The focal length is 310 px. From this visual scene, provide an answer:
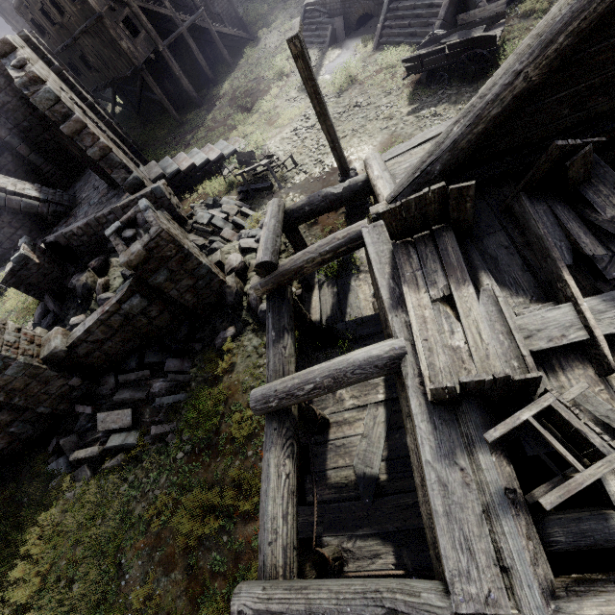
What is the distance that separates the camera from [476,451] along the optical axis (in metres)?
2.68

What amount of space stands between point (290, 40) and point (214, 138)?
15166mm

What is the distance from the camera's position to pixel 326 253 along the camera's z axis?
200 inches

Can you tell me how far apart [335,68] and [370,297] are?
1512cm

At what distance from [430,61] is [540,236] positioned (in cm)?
1163

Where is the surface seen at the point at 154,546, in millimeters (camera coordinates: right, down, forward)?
(-3209, 4999, 6438)

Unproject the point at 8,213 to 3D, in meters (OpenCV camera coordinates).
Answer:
(-16.40, -5.13, 16.84)

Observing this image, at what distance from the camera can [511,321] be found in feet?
9.67

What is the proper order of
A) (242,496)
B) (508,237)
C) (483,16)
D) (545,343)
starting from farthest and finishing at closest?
1. (483,16)
2. (242,496)
3. (508,237)
4. (545,343)

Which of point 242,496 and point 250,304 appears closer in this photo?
point 242,496

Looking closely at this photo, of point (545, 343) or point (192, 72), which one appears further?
point (192, 72)

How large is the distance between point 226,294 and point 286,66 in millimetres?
17539

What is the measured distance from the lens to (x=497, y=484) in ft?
8.21

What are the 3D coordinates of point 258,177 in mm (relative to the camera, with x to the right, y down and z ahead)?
(-2202, -5908, 13953)

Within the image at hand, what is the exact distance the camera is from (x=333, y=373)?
389 centimetres

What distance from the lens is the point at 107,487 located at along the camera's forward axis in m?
7.64

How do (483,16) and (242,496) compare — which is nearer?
(242,496)

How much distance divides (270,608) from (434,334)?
3199 millimetres

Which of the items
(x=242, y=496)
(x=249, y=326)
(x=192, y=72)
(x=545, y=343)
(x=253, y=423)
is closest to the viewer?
(x=545, y=343)

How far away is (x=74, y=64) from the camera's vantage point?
930 inches

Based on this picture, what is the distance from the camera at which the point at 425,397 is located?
3109mm

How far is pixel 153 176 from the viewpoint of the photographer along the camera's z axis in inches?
596

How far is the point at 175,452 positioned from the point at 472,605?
6.97 m
